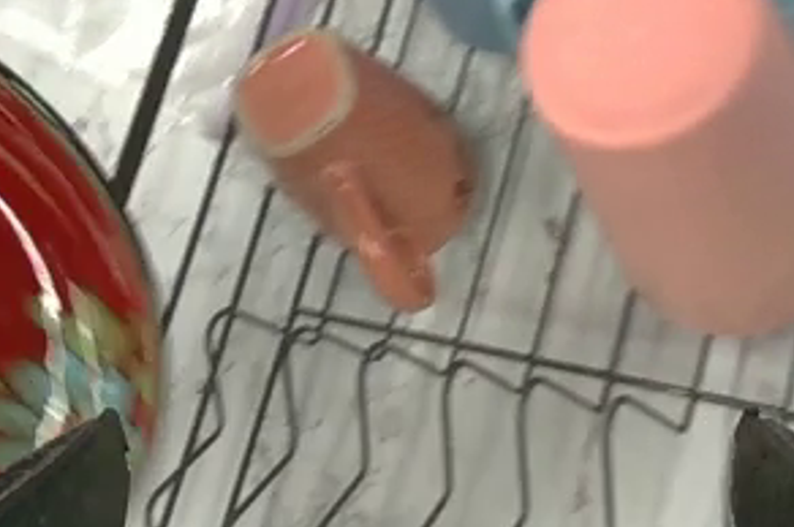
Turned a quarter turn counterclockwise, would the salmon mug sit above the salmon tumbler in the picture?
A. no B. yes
A
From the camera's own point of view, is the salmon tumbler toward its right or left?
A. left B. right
B
